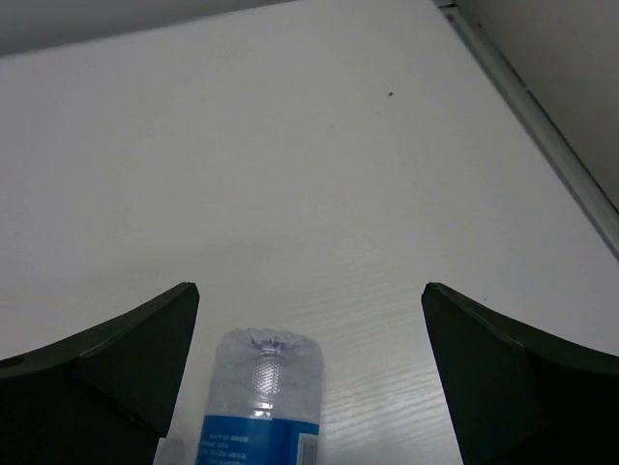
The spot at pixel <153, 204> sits 31 cm from the camera.
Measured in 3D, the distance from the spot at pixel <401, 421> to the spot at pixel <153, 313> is 18 cm.
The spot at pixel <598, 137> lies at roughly 35 cm from the camera.
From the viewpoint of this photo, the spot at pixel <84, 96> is 38 cm away.
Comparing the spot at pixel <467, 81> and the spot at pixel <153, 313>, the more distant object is the spot at pixel <467, 81>.
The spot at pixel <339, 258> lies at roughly 28 cm from the camera.
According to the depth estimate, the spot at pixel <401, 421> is 23 cm from the camera.
